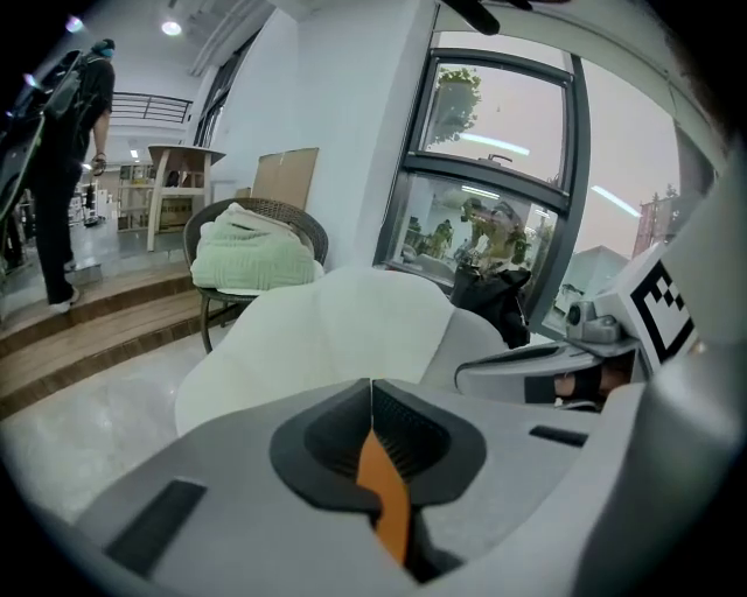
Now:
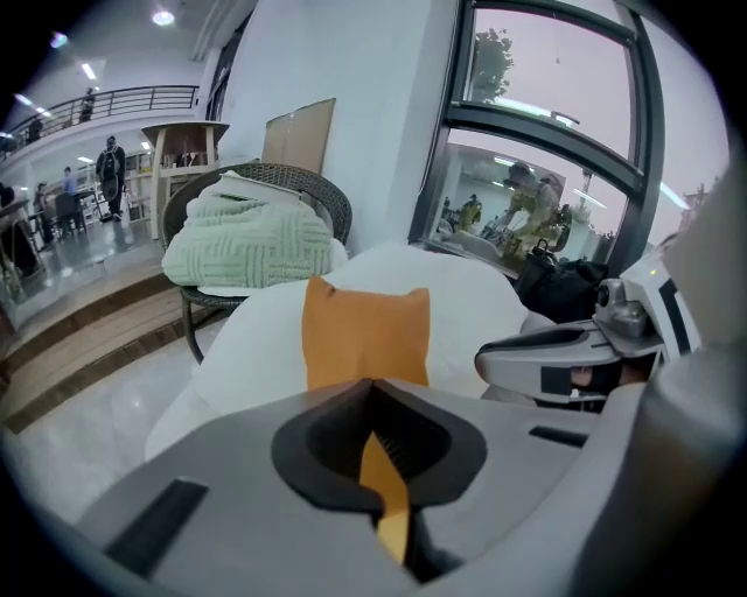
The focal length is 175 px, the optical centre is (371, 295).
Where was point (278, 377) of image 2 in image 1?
[280, 341]
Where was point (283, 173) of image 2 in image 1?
[275, 207]
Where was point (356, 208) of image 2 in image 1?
[331, 237]
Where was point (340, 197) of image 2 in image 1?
[319, 230]
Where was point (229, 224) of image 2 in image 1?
[243, 246]
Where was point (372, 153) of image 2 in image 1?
[344, 196]
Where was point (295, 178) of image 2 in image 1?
[285, 213]
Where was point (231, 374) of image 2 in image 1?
[250, 338]
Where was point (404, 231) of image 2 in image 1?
[369, 255]
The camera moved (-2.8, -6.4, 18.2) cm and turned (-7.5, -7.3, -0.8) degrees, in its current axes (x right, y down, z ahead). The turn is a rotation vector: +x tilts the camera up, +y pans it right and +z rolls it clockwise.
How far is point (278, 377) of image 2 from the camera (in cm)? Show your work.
In image 1: (280, 341)
Lens distortion: too large to triangulate
Estimated depth ≈ 21.9 cm
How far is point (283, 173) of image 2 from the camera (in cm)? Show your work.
In image 1: (275, 207)
Lens distortion: too large to triangulate
Estimated depth ≈ 53.7 cm
